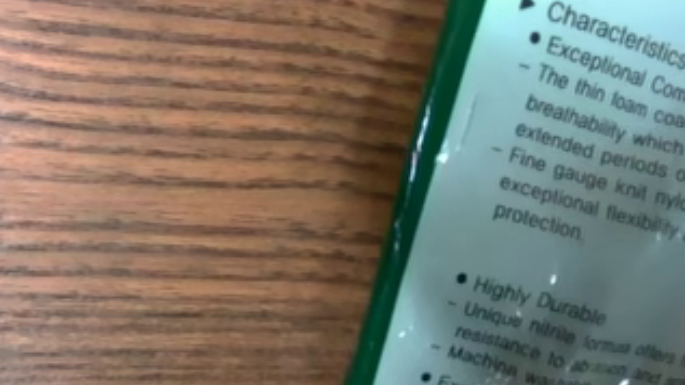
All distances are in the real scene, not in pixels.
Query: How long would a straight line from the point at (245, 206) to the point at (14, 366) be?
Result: The Euclidean distance from the point at (245, 206) to the point at (14, 366) measures 1.4 inches.
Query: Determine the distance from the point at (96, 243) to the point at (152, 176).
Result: Going straight from the point at (96, 243) to the point at (152, 176) covers 0.4 inches.
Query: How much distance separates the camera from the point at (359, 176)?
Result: The camera is separated from the point at (359, 176) by 3.7 inches.
